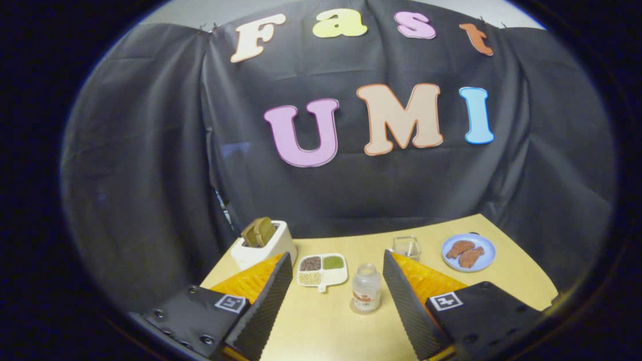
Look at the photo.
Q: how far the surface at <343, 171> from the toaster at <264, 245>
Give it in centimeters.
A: 42.7
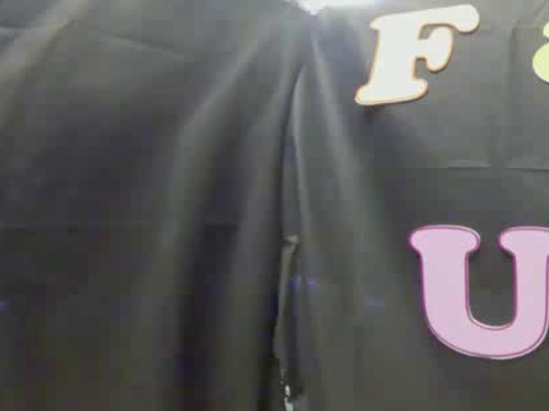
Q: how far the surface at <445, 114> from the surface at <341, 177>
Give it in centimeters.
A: 27.0
